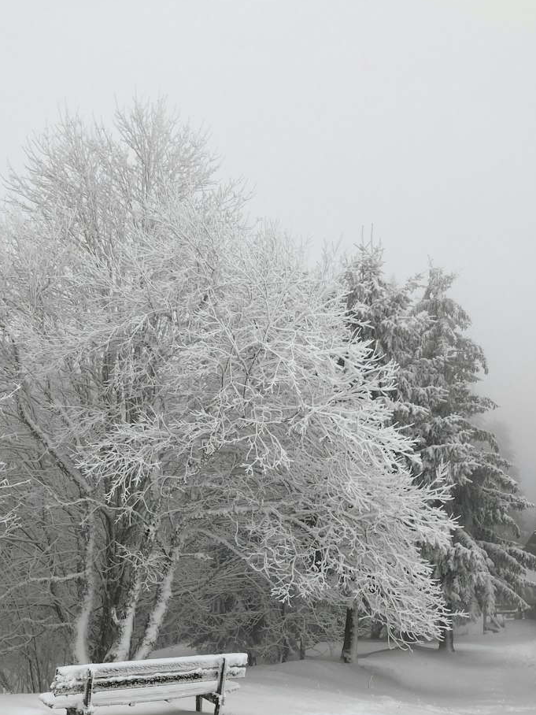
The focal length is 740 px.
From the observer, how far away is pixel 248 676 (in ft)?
41.5

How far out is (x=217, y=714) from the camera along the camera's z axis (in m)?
8.23

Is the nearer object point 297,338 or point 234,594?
point 297,338

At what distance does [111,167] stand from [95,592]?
7.59m

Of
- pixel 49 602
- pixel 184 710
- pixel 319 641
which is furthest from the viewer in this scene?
pixel 319 641

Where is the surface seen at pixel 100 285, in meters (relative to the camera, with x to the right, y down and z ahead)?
(-2.69, -1.15, 11.87)

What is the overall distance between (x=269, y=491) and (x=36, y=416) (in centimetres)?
426

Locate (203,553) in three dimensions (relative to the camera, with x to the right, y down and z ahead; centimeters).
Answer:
(-97, 296, 1093)

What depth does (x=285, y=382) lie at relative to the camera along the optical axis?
1042 cm

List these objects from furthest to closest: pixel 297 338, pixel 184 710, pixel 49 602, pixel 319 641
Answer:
1. pixel 319 641
2. pixel 49 602
3. pixel 297 338
4. pixel 184 710

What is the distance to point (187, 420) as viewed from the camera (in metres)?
10.8

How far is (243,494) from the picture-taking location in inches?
430

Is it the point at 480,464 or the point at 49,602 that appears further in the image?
the point at 480,464

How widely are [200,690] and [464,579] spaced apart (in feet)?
37.9

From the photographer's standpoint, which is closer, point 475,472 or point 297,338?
point 297,338

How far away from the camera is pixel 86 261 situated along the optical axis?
12.0 m

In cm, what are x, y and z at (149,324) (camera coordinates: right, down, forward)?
(-178, -50, 1112)

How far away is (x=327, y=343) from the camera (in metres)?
11.2

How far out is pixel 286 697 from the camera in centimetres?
1063

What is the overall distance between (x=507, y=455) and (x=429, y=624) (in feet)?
87.7

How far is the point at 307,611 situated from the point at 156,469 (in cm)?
706

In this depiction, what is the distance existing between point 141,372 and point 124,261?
1.94 meters

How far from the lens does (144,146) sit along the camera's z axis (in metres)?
14.0
